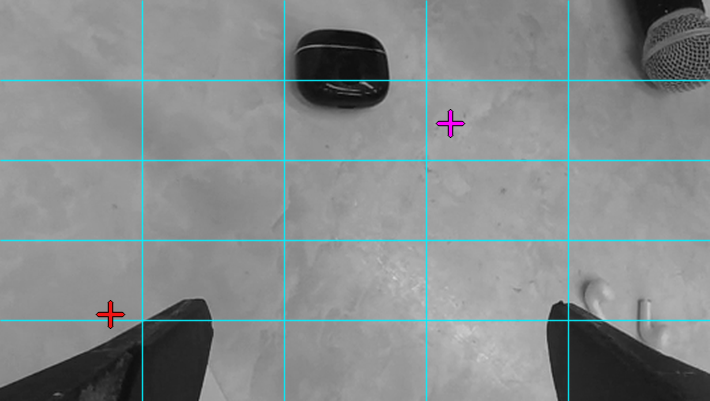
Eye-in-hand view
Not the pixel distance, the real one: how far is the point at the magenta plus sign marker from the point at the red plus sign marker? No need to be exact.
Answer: approximately 22 cm
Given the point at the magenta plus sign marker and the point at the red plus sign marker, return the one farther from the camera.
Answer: the point at the magenta plus sign marker
